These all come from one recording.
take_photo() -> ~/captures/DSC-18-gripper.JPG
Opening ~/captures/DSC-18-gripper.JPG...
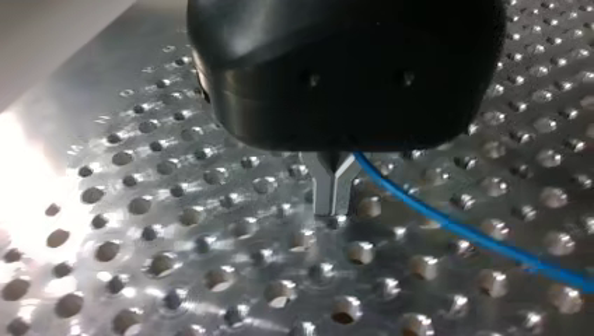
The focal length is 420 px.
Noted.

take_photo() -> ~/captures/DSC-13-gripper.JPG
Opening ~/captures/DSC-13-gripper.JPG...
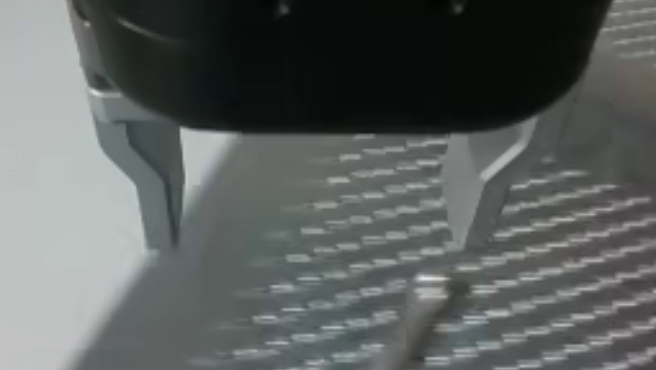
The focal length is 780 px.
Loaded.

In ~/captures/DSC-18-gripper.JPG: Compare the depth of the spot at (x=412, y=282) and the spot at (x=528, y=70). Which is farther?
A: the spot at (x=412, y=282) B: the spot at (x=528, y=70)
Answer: B: the spot at (x=528, y=70)
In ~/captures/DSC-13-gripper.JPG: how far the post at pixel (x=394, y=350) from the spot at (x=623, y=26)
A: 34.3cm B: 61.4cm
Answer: A: 34.3cm
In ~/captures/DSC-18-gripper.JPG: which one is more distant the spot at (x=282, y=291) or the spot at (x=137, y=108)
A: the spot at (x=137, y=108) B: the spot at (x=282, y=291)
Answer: A: the spot at (x=137, y=108)
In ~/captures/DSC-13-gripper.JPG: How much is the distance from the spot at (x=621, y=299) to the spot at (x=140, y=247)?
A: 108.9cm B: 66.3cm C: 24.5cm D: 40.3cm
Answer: C: 24.5cm
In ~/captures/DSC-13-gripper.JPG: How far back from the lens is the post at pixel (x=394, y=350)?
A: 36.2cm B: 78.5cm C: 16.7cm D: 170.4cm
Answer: A: 36.2cm
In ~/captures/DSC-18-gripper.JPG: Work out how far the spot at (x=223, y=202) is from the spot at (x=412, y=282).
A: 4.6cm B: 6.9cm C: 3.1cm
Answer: B: 6.9cm
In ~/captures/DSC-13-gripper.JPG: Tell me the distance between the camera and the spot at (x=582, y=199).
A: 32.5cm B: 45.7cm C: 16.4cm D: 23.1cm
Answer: B: 45.7cm
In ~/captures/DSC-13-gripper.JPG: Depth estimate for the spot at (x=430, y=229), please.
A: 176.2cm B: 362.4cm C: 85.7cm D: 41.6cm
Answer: D: 41.6cm
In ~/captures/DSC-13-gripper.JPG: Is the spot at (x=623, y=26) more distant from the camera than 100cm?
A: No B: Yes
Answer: A: No
